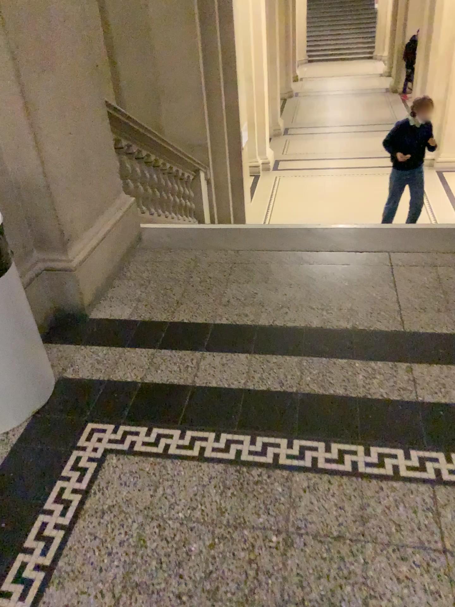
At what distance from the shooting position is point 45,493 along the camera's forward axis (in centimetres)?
153

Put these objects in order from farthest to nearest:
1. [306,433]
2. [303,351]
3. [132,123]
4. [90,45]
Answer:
[132,123] > [90,45] > [303,351] > [306,433]

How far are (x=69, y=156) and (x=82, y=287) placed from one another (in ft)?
1.94

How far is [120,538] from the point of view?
1389mm

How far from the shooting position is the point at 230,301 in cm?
236

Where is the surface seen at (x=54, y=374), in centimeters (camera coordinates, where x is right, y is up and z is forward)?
(-69, -31, 201)

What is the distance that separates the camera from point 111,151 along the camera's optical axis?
266 cm

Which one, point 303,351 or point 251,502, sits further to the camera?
point 303,351

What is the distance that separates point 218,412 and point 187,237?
147 cm

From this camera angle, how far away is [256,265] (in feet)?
8.63

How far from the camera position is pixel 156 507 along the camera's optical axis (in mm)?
1462

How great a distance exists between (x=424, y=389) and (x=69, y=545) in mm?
1255

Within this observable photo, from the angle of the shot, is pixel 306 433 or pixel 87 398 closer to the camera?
pixel 306 433

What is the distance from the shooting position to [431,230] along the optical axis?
279 centimetres

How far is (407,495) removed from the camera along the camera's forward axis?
1431 mm

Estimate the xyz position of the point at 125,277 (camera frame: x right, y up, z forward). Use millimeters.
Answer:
(-526, 102, 2623)

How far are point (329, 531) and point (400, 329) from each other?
38.1 inches

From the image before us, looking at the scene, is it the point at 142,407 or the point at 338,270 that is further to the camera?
the point at 338,270

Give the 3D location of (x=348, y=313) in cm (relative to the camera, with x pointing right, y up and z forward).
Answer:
(53, -7, 220)

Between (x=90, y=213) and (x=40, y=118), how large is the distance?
1.78ft

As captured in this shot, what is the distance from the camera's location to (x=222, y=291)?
2.43 meters

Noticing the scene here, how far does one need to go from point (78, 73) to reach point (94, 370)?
1.33 m

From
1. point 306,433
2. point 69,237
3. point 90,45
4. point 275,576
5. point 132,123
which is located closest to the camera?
point 275,576
